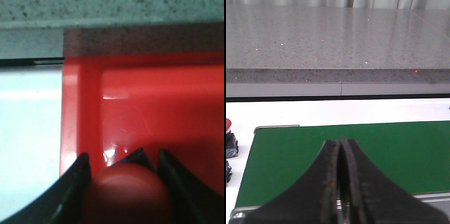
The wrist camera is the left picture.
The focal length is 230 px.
For this photo, is the red button near <131, 193> or the pale white tabletop near <16, 131> closer to the camera? Answer in a sentence. -> The red button is closer to the camera.
how far away is the red tray near <184, 103> from the camera in this shot
Answer in a sentence. -> It's about 7.3 inches away.
i need the depth for the spot at pixel <19, 153>
Tell me briefly. -> Around 7.9 inches.
closer one? the spot at pixel <159, 48> / the spot at pixel <110, 102>
Answer in a sentence. -> The spot at pixel <159, 48> is in front.
camera to the spot at pixel <139, 181> distance pls
Tell me briefly. -> Close to 3.5 inches.
